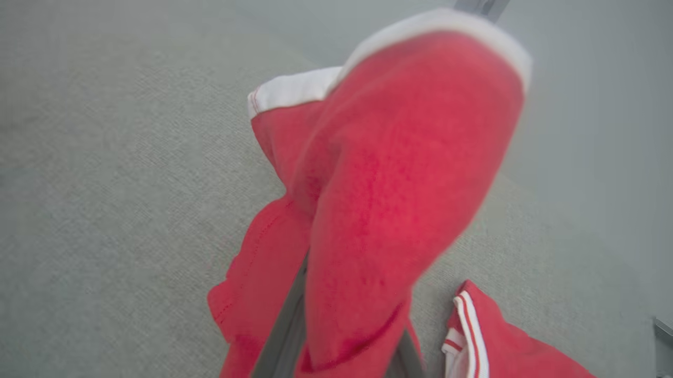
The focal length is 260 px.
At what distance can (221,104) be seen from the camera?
0.31m

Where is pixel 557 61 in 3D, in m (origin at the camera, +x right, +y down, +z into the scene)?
(0.349, -0.237, 0.396)

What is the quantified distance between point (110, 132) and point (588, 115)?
67.9cm

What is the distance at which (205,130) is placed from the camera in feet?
0.93

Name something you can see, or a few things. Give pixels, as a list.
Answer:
- garment (399, 174)

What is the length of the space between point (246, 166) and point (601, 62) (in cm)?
53.0

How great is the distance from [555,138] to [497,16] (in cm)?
23.8

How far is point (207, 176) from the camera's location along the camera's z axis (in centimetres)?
25.2

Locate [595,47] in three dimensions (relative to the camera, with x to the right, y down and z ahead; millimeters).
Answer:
(382, -241, 360)

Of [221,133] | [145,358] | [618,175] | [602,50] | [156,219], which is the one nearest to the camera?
[145,358]

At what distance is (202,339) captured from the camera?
184 mm

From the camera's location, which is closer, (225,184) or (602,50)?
(225,184)

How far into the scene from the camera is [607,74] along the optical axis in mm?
371

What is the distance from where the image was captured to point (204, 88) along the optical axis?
31.1 centimetres

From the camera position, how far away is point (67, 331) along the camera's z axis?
0.18 m

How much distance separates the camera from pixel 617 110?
39.0cm

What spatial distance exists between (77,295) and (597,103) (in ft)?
2.27

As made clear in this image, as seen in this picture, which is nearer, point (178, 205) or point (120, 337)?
point (120, 337)
